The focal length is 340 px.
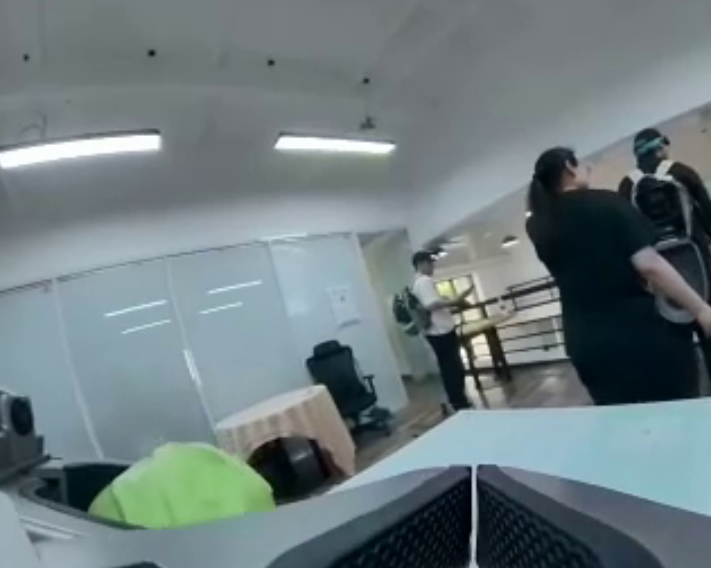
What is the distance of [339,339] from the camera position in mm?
3596

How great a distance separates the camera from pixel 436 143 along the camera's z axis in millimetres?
3973

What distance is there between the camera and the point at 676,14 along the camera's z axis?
5.287ft

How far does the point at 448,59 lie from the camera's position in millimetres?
3029

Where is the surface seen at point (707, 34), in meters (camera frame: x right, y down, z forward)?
(2.677, -2.257, 1.457)

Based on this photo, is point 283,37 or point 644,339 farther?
point 283,37

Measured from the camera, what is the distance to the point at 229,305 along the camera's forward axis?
3208 millimetres

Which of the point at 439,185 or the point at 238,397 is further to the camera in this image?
the point at 439,185

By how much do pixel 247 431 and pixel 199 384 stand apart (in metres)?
0.86

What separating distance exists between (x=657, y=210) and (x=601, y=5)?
251.0 centimetres

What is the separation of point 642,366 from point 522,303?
323.7cm

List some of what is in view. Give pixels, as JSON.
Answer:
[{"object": "cabbage", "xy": [181, 487]}]

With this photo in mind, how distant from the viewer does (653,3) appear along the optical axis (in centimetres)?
173.0

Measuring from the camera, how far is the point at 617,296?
89.3 centimetres

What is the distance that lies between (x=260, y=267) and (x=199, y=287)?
1.918ft

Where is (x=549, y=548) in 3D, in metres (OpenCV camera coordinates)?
(0.038, 0.060, 0.055)

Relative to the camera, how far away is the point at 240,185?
136.82 inches
